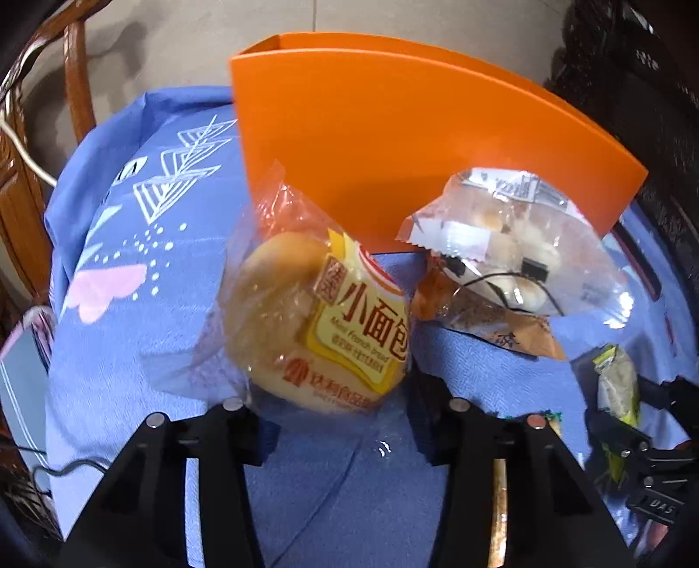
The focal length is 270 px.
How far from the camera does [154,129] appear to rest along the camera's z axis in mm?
277

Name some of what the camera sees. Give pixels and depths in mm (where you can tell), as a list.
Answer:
- wrapped small bread bun (315,332): 73 mm
- wooden chair (74,66)
- orange box (393,144): 100 mm

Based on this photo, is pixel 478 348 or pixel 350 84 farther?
pixel 478 348

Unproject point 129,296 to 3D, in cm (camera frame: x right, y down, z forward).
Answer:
(-14.6, 0.6, 13.8)

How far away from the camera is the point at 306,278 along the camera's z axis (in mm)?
70

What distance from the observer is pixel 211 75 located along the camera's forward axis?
291mm

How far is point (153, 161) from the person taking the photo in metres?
0.233

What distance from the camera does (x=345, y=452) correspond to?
0.105 meters

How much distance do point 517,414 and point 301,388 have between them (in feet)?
0.399

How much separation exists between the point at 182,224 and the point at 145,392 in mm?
127

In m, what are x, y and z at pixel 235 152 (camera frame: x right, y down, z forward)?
(-0.114, -0.139, 0.235)

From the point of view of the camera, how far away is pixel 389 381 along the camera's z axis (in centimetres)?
8.9

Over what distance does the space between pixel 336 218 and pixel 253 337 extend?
0.084m

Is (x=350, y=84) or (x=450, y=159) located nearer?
(x=350, y=84)

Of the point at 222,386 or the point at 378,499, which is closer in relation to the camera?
the point at 378,499

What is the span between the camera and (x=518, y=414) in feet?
0.374

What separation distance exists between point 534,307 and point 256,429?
106mm

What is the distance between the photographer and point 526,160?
108 mm
